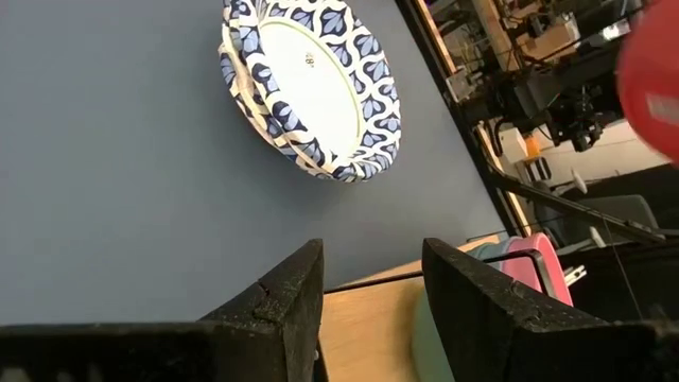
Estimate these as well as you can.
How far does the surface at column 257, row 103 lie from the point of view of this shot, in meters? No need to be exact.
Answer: 0.22 meters.
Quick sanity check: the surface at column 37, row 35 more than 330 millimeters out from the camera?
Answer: No.
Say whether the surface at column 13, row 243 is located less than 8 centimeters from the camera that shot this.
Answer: No.
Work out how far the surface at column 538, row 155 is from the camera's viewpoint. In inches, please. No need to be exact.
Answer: 143 inches from the camera.
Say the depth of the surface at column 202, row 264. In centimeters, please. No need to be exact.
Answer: Roughly 22 centimeters from the viewpoint.
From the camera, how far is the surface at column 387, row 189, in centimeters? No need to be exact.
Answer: Somewhere near 42 centimeters.
